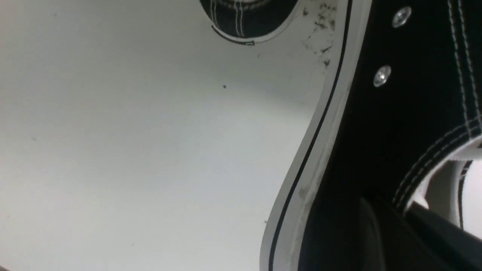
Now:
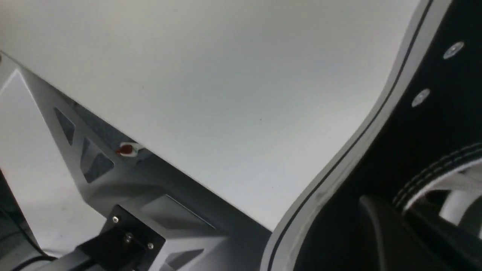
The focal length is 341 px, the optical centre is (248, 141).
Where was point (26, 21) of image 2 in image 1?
out of view
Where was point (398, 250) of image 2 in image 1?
on the gripper
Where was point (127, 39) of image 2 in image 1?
out of view
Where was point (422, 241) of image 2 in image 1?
on the gripper
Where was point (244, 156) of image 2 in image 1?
out of view
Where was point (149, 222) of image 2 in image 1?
out of view
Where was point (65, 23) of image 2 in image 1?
out of view
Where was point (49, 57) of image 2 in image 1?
out of view
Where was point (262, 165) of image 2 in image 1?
out of view
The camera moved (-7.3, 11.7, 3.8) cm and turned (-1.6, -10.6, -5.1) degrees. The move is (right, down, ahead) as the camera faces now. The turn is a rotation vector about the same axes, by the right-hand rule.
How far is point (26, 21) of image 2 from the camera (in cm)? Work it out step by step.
In image 1: out of view, so can't triangulate
Depth by eye: about 43.4 cm
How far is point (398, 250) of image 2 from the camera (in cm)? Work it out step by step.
In image 1: it moves with the camera, so can't triangulate
Depth by eye: about 8.5 cm
